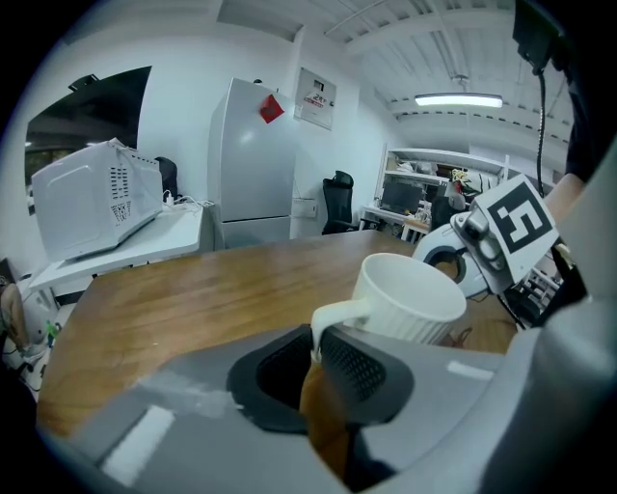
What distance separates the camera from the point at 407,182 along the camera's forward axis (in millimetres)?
2336

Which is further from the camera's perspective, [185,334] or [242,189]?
[242,189]

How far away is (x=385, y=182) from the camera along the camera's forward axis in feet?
7.671

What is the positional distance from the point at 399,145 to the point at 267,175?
3.154 metres

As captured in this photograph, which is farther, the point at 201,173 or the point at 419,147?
the point at 419,147

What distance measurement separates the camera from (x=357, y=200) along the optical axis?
2.066 meters

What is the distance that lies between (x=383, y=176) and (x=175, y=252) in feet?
9.451

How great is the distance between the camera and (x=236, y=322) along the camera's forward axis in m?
0.154

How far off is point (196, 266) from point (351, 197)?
1734mm

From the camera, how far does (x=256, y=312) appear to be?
0.175m

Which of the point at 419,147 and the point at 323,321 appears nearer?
the point at 323,321

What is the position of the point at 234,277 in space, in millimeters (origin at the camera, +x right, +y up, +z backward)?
(-135, -48, -235)

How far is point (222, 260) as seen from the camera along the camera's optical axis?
0.283 meters

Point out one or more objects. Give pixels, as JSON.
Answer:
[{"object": "microwave", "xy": [93, 197]}, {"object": "mug", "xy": [406, 299]}]

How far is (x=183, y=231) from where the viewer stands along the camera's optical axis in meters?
0.355

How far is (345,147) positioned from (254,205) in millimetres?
1420

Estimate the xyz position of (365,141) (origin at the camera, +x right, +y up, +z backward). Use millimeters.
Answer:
(774, 1563, -1748)

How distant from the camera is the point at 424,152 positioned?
1.785 meters
